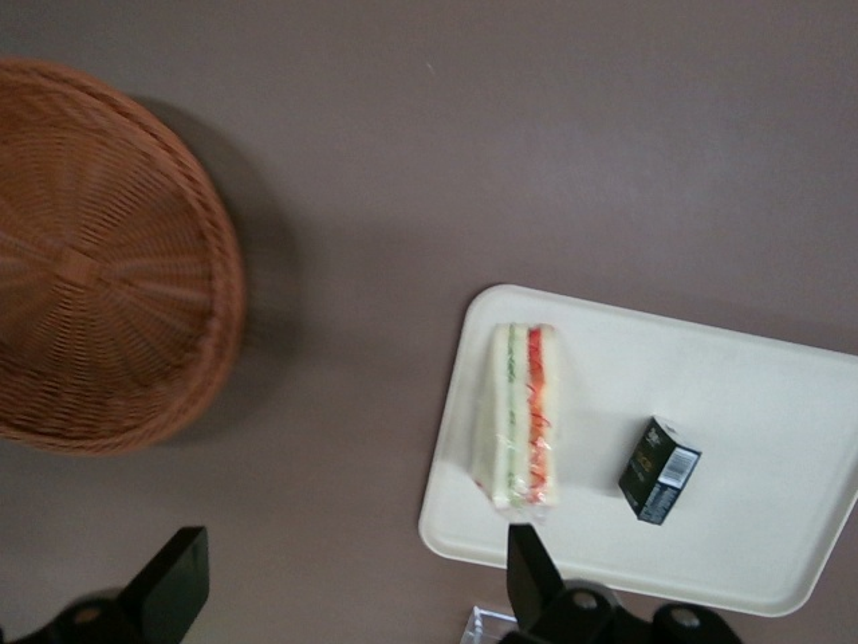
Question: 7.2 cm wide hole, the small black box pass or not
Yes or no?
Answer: yes

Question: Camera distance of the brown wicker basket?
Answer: 42.3 cm

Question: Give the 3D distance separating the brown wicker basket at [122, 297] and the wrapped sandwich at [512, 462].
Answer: 33.8 cm

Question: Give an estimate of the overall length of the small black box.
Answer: 7.5 cm

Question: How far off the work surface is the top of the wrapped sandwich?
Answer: 10.0 cm

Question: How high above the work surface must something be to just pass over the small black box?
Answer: 4.9 cm

